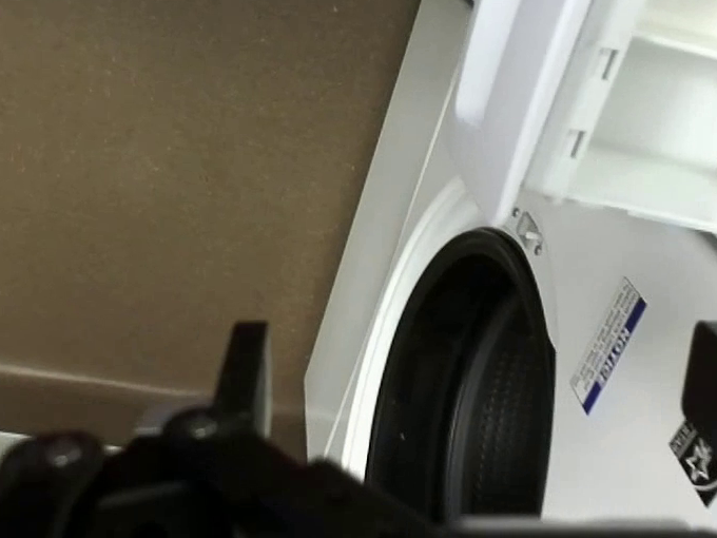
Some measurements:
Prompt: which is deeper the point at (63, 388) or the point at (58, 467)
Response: the point at (63, 388)

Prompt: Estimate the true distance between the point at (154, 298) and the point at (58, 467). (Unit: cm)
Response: ~98.9 cm

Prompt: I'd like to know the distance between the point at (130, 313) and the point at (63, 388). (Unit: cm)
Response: ~15.4 cm

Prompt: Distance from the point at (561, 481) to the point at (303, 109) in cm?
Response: ~62.5 cm

